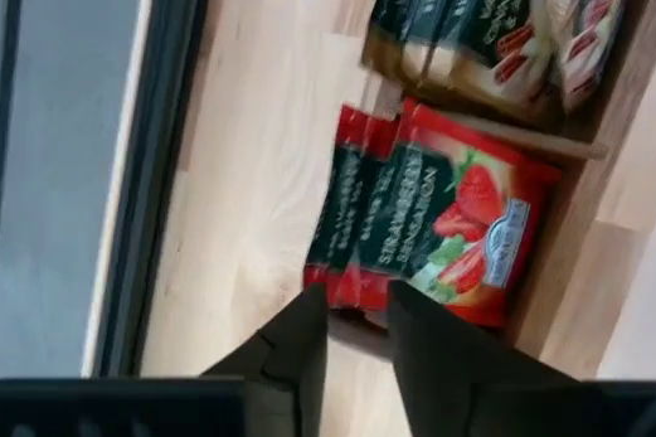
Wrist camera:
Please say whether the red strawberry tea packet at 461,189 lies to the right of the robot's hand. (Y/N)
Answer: Y.
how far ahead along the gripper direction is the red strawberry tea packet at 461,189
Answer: 2.8 cm.
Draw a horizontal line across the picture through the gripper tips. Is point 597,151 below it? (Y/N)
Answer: N.
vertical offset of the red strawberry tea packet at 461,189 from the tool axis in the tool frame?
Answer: Up by 2.4 cm.
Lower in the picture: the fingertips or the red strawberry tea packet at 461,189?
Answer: The fingertips.
